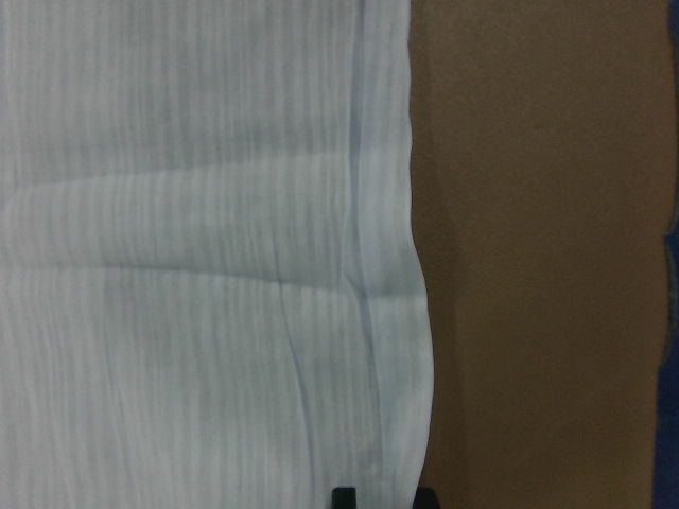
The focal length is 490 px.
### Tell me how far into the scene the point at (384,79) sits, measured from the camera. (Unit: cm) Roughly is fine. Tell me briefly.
Somewhere near 15 cm.

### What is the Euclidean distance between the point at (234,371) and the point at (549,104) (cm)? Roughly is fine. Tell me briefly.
It's about 13 cm.

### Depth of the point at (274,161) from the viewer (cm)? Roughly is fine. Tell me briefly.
Estimated at 15 cm.

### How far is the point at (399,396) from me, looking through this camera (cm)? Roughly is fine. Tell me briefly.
I'd estimate 15 cm.

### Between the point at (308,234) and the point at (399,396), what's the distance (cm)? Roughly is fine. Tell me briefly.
6 cm

